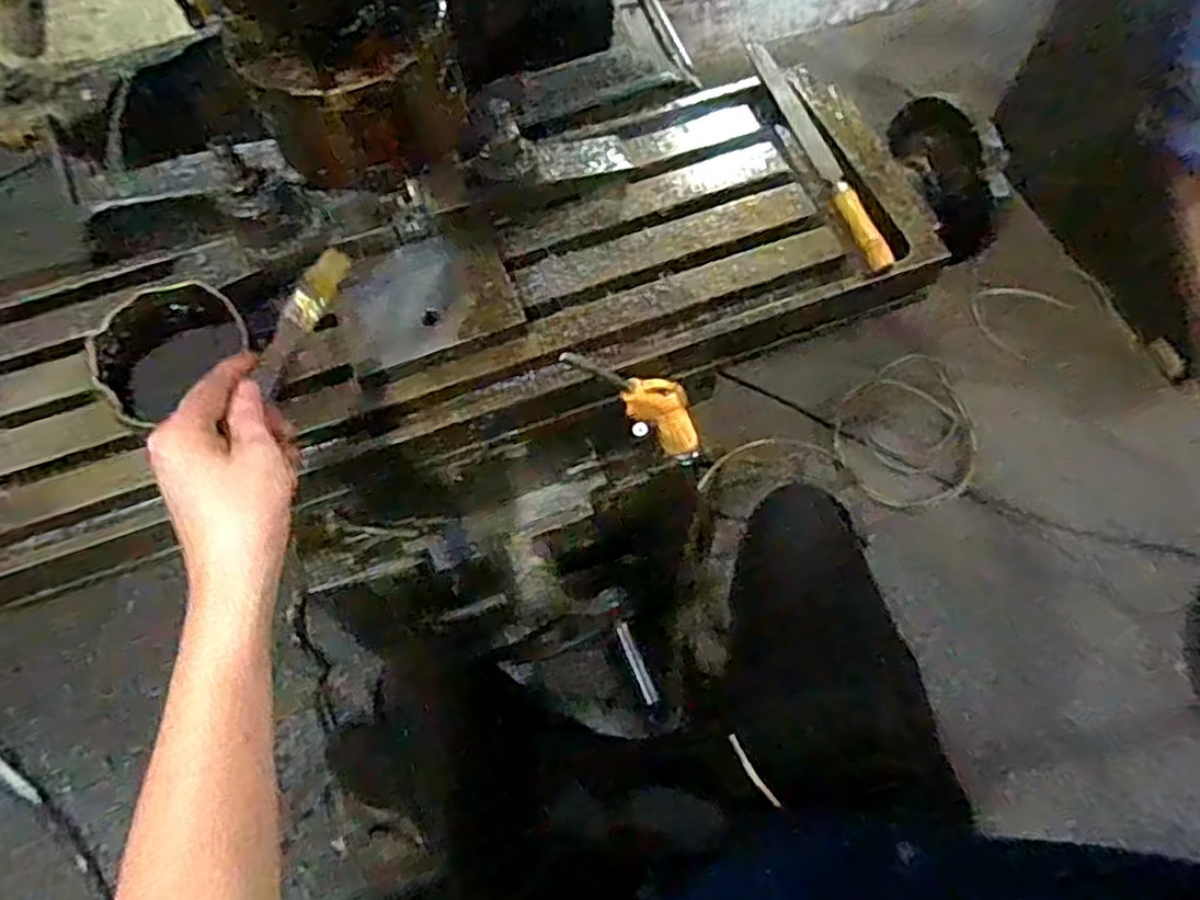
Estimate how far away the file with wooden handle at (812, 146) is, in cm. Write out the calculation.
Edge pixels: (751, 45), (887, 271)
Real size ≈ 21.7 cm
Size in the image = √((887 - 751)² + (271 - 45)²) = 264 px
Focal length ≈ 740 px
Depth = focal length × real size / size in the image = 740 × 21.7 / 264 = 60.8 cm
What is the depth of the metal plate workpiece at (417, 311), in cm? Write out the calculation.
Edge pixels: (339, 329), (506, 268)
Real size ≈ 13.1 cm
Size in the image = √((506 - 339)² + (329 - 268)²) = 178 px
Depth = focal length × real size / size in the image = 740 × 13.1 / 178 = 54.5 cm
